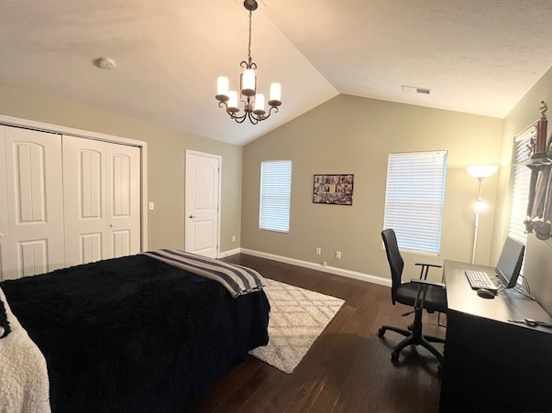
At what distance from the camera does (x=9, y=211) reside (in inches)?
104

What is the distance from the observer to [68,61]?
242 centimetres

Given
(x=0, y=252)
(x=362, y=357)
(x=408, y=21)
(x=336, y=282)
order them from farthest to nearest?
(x=336, y=282) > (x=0, y=252) > (x=362, y=357) > (x=408, y=21)

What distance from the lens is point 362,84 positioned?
10.6 ft

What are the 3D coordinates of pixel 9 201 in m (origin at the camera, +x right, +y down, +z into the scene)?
(-2.82, -0.06, 2.63)

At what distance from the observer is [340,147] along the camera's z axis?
165 inches

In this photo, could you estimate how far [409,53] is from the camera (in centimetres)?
206

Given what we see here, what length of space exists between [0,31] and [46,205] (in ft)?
5.59

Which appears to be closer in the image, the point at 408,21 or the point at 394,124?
the point at 408,21

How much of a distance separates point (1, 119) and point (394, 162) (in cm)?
470

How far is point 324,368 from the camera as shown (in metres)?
2.03

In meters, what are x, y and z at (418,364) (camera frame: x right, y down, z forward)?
(1.20, 1.34, 2.11)

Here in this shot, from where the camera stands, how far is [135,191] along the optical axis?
12.1 ft

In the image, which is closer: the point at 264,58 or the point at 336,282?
the point at 264,58

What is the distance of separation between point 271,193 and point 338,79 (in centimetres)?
240

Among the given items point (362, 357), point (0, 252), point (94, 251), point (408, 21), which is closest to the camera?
point (408, 21)

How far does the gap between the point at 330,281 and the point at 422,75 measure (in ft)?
9.55

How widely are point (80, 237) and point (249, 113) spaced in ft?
8.96

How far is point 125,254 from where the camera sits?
143 inches

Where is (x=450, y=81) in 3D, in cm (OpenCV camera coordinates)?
(162, -115, 237)

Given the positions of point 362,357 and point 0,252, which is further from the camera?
point 0,252

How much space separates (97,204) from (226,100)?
248 centimetres

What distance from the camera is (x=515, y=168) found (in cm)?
255
